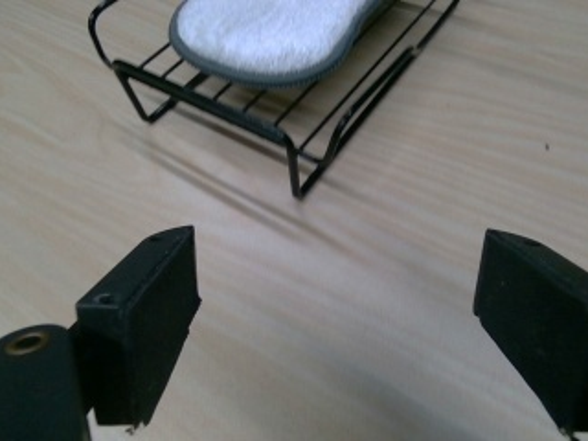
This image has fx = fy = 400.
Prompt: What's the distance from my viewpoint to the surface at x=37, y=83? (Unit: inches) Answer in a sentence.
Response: Relative to the camera, the surface at x=37, y=83 sits at a depth of 10.2 inches.

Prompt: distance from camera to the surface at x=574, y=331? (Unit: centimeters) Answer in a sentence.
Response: Along the camera's viewing axis, the surface at x=574, y=331 is 6.7 centimeters out.

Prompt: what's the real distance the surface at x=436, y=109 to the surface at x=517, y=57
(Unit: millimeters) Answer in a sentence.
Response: The actual distance between the surface at x=436, y=109 and the surface at x=517, y=57 is close to 70 millimeters.

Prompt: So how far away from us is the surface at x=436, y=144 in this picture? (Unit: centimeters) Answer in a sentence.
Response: Along the camera's viewing axis, the surface at x=436, y=144 is 20.7 centimeters out.

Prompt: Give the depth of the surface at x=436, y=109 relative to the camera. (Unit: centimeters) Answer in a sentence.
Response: Looking through the camera, the surface at x=436, y=109 is about 22.1 centimeters away.

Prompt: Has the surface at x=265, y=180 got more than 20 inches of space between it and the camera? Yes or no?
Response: no

